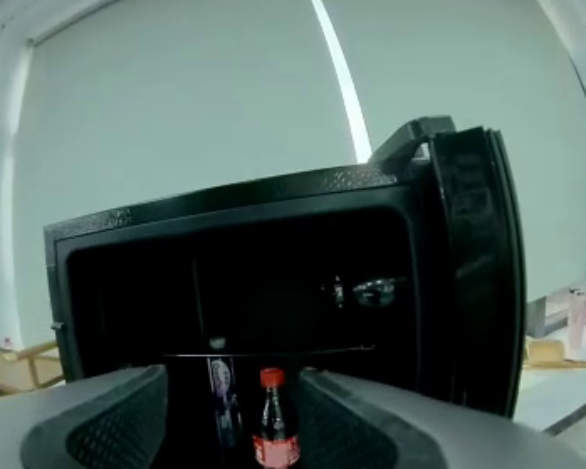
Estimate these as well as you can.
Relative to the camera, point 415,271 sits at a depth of 19.0 cm.
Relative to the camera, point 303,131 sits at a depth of 96.7 cm.
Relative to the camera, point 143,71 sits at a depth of 93.9 cm.
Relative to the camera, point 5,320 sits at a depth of 73.6 cm.
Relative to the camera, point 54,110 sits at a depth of 90.0 cm.
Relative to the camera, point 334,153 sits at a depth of 97.0 cm.
